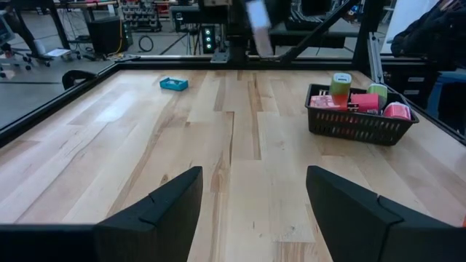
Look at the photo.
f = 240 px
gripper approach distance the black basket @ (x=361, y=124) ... 24 centimetres
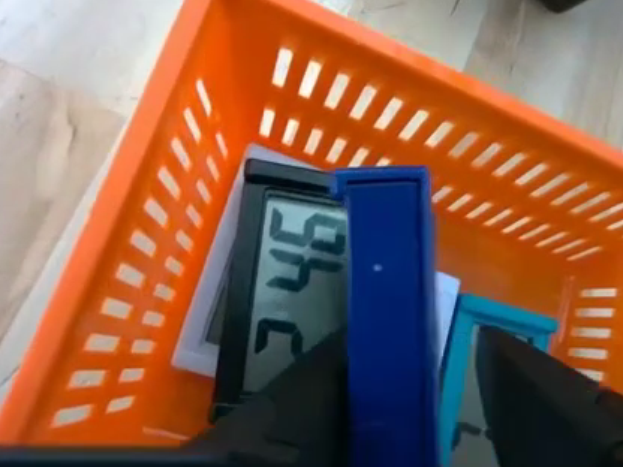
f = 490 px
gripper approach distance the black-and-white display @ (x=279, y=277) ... 1 centimetre
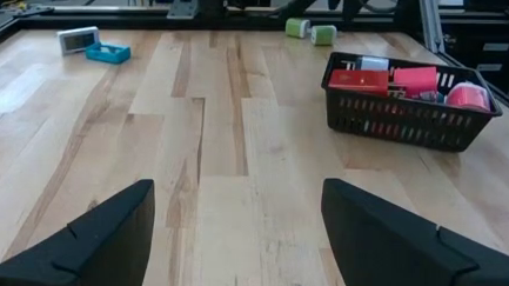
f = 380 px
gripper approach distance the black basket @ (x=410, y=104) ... 23 centimetres
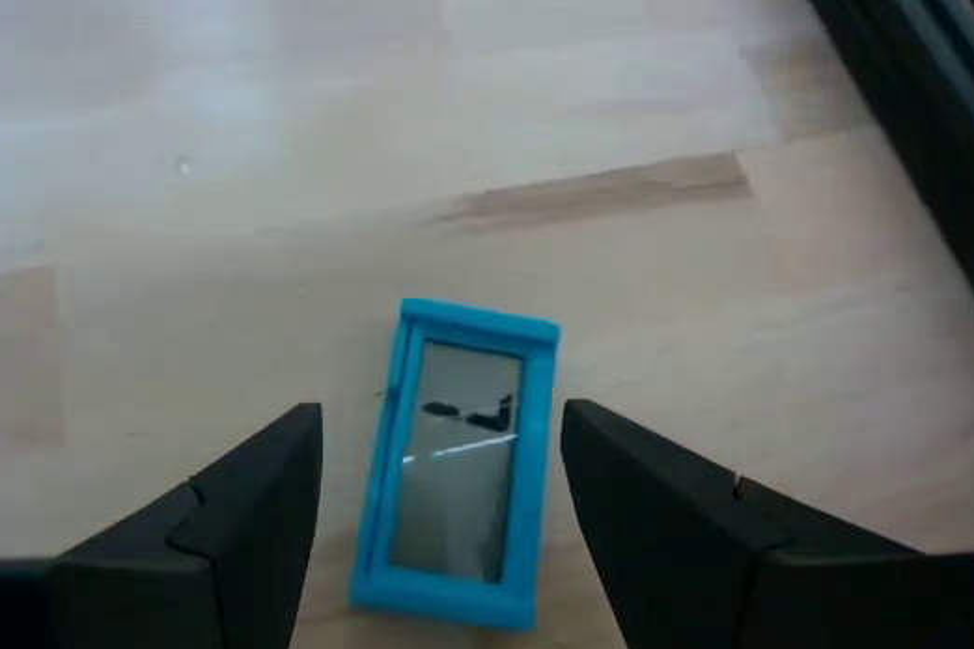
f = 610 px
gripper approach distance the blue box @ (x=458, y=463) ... 2 centimetres
